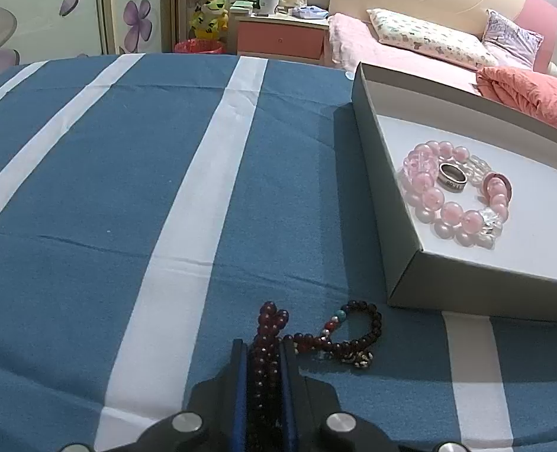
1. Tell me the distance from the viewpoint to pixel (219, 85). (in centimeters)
Maybe 28.6 centimeters.
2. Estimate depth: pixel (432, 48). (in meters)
Depth: 1.483 meters.
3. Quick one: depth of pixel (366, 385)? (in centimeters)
Pixel (366, 385) sits about 12.2 centimeters away.
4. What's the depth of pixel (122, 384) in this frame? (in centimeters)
About 11.1 centimeters.
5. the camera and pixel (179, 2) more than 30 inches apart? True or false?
true
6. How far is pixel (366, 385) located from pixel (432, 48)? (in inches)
It's about 70.5 inches.
